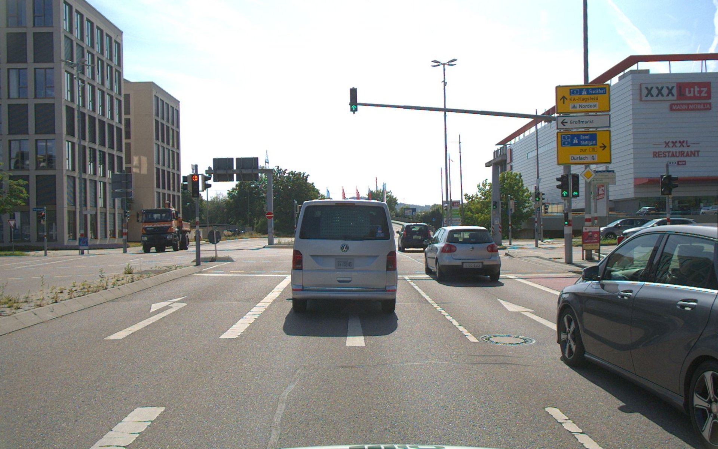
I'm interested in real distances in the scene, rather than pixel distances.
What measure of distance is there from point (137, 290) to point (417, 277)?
303 inches

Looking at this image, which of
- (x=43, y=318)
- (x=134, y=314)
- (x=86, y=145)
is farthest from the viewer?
(x=86, y=145)

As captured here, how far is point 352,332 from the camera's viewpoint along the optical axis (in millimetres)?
8757

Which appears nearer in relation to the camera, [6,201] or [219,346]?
[219,346]

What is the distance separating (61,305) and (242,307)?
3026mm

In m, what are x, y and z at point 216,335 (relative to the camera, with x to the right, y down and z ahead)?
(-2.09, 1.53, 8.51)

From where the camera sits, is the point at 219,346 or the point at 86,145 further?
the point at 86,145

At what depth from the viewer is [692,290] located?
4586mm

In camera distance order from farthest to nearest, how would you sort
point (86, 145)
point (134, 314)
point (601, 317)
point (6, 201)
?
point (86, 145) → point (6, 201) → point (134, 314) → point (601, 317)

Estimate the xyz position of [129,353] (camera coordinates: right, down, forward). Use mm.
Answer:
(-2814, 1514, 7216)

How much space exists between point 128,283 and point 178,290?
3.61 ft

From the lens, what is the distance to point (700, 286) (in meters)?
4.84

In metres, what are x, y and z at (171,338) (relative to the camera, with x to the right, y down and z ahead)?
(-2.60, 1.50, 8.10)

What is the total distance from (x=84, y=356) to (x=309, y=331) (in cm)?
307

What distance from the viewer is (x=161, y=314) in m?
10.3

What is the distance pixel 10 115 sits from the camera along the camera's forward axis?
6256 centimetres

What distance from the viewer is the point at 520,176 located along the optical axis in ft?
229

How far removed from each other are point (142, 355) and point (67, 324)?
2912 mm

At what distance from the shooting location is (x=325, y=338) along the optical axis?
8.24 m

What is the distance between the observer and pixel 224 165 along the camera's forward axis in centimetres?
4849

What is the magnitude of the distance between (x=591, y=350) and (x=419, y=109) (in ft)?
56.8

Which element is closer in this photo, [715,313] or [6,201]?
[715,313]

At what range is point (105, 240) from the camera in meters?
72.4
